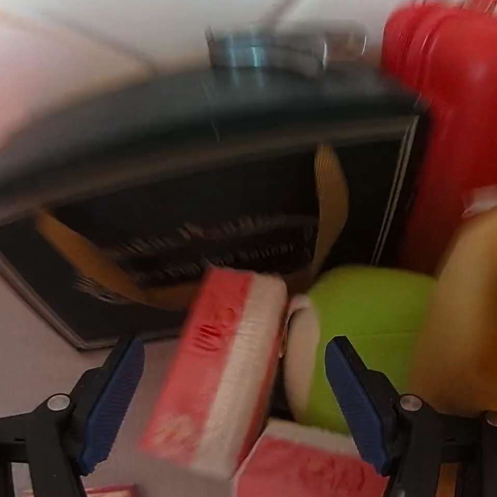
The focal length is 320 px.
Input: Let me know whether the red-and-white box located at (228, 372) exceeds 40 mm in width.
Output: Yes.
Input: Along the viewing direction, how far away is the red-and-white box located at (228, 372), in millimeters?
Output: Around 153 mm.
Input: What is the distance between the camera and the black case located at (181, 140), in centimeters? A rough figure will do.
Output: Around 14 cm.
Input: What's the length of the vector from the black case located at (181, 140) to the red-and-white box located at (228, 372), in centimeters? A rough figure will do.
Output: Around 12 cm.
